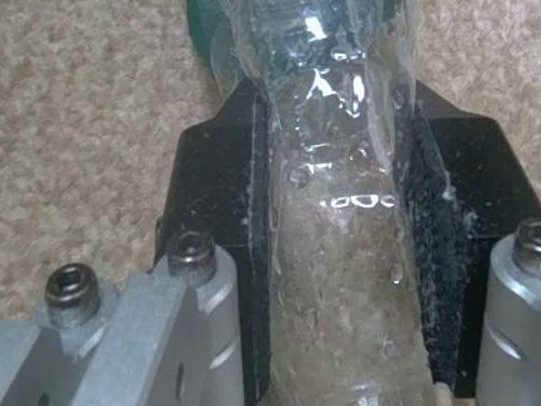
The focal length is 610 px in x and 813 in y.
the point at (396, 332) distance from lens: 4.0 inches
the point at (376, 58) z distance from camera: 4.3 inches
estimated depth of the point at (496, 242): 3.5 inches
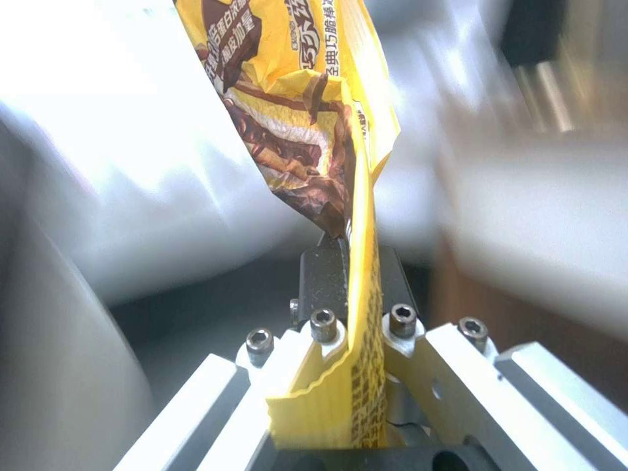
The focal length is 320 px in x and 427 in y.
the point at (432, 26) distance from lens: 15.5 inches
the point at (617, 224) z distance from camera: 10.4 inches
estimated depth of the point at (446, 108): 16.2 inches
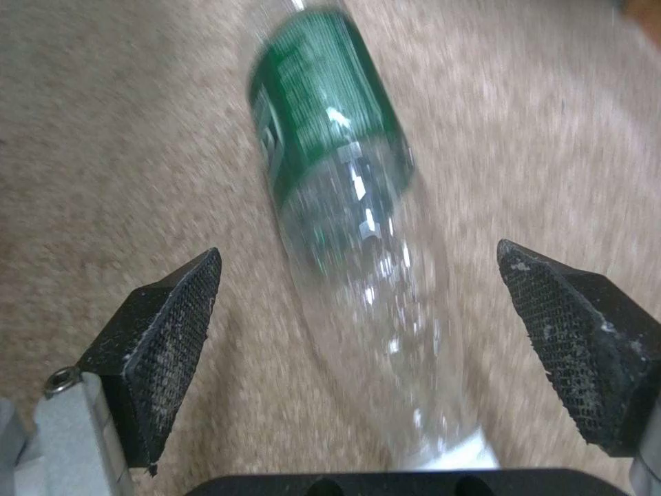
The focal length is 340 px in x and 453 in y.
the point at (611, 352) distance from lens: 2.9 inches
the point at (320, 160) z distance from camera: 4.8 inches
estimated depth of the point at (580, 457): 6.2 inches
